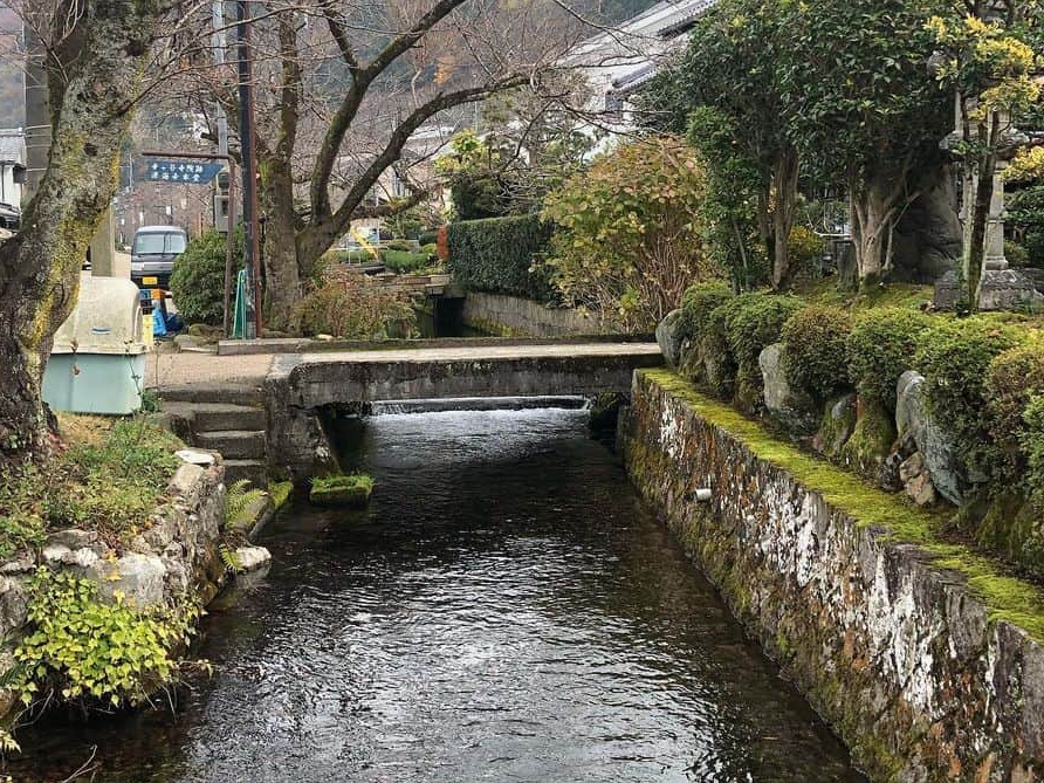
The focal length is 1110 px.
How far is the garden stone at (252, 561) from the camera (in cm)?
994.5
